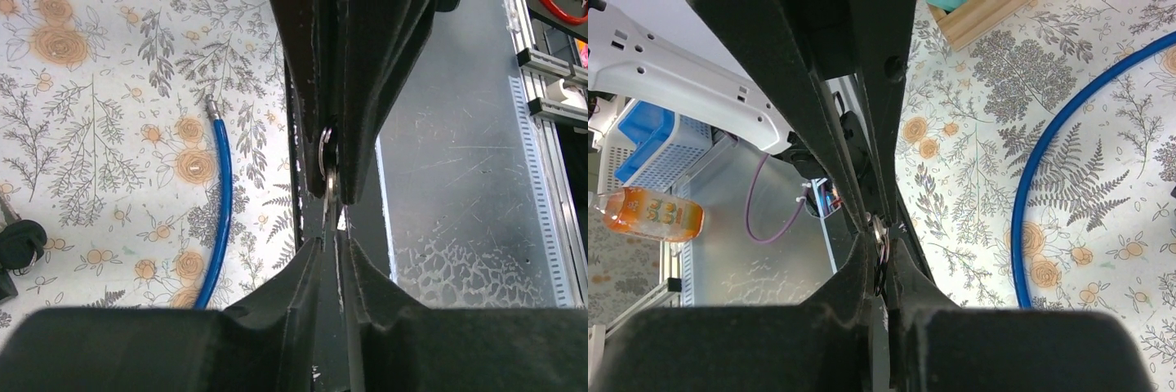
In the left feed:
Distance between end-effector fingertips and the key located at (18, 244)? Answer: 0.288 m
